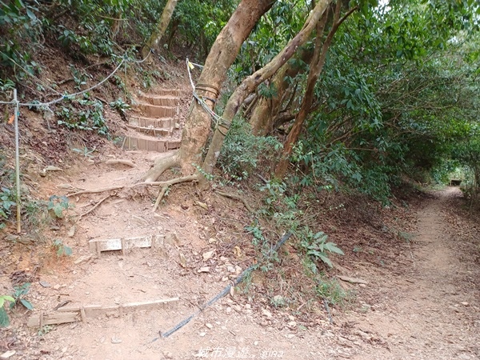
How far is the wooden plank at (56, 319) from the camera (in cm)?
285.0
